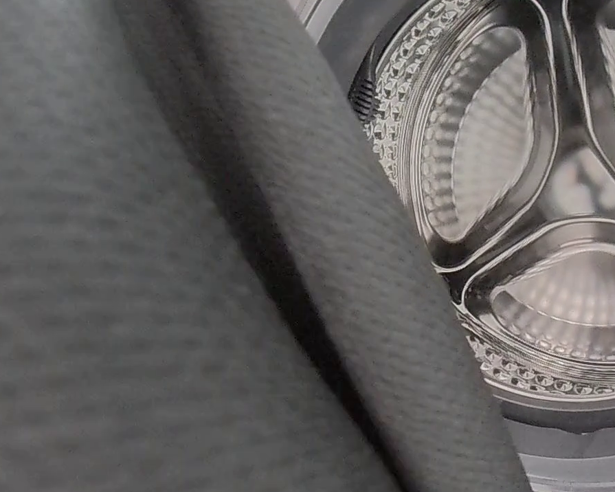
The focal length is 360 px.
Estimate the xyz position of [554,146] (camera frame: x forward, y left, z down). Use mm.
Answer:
(346, -265, -129)

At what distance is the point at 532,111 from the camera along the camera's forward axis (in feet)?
1.194

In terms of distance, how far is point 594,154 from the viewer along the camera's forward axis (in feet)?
1.025

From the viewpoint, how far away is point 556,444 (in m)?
0.155

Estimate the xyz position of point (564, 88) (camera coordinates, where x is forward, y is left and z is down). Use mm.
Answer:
(329, -265, -196)

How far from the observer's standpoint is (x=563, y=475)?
0.136 metres

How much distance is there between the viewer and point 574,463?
0.132m

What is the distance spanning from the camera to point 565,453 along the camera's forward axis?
0.465 ft

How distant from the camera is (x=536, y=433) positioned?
17.8cm

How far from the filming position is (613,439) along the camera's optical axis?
0.128 meters

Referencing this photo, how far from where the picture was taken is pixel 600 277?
329mm
